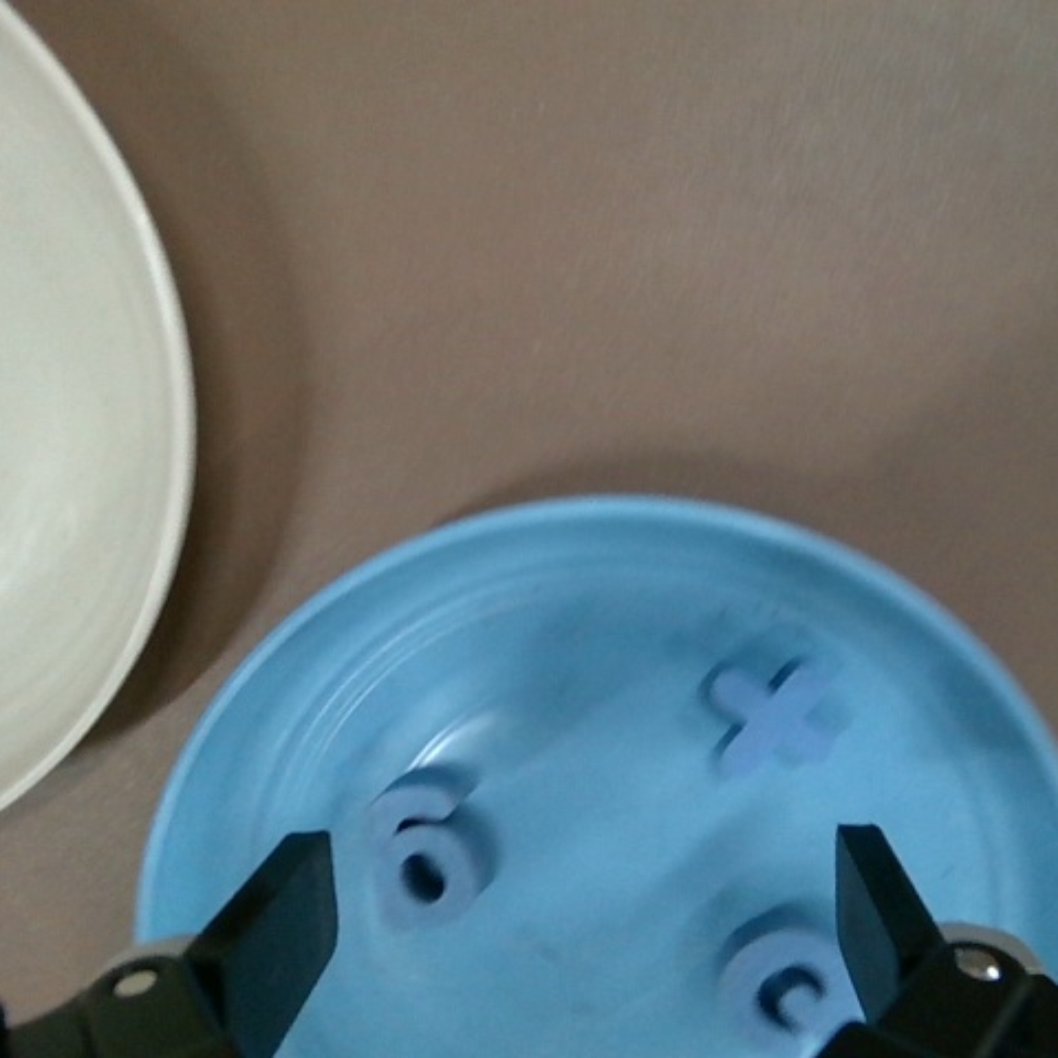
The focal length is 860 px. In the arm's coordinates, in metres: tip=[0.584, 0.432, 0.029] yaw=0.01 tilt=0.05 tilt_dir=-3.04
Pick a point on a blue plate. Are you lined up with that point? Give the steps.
Blue plate: pixel (653, 693)
Going straight down, the gripper lands at: (600, 778)
Gap right in the image ~ 0.012 m
Gap up in the image ~ 0.020 m
Image right, in the arm's axes = (cos(yaw), sin(yaw)) = (cos(0.01), sin(0.01)) = (1.000, 0.010)
Image up, in the arm's axes = (-sin(yaw), cos(yaw)) = (-0.010, 1.000)
Move = gap right * image right + gap up * image up = 0.012 * (1.000, 0.010) + 0.020 * (-0.010, 1.000) = (0.012, 0.020) m
Target = tip + move = (0.584, 0.432) + (0.012, 0.020) = (0.596, 0.452) m
Distance to move = sqrt(0.012**2 + 0.020**2) = 0.023 m
Lined up (within 0.02 m)? 0.023 >= 0.02, so no
